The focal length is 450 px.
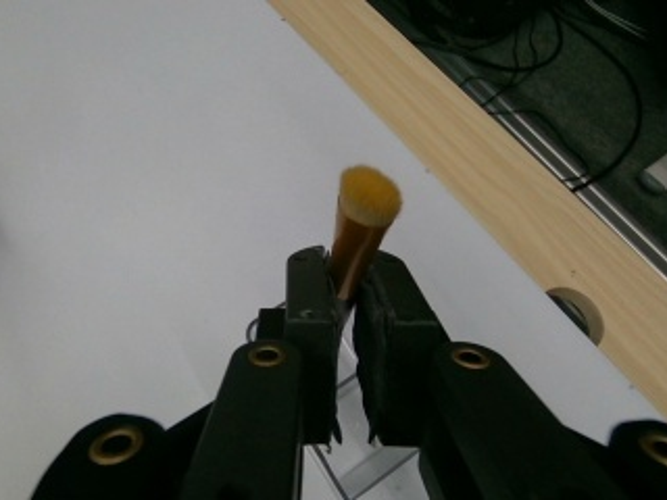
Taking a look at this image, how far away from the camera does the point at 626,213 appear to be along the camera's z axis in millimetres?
1290

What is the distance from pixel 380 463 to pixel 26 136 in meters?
0.360

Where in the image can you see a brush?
(363, 226)

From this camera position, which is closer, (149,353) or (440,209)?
(149,353)

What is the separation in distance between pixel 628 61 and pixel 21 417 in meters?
1.808

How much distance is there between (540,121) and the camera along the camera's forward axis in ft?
4.537

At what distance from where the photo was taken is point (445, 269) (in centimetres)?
33.1

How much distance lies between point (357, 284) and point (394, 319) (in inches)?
0.68

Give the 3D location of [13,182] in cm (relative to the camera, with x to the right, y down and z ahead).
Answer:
(-24.7, -5.2, 32.8)

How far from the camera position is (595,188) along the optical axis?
1310 mm

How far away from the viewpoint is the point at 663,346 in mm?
355

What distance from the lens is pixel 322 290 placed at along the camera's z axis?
0.086 m

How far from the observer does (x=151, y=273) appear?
30.9 cm

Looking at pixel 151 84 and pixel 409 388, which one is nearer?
pixel 409 388

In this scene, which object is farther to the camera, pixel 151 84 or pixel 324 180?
pixel 151 84

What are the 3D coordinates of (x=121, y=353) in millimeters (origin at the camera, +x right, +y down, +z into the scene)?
(-139, 68, 286)

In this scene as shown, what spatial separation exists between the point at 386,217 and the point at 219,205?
0.920 feet

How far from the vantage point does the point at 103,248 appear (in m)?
0.313
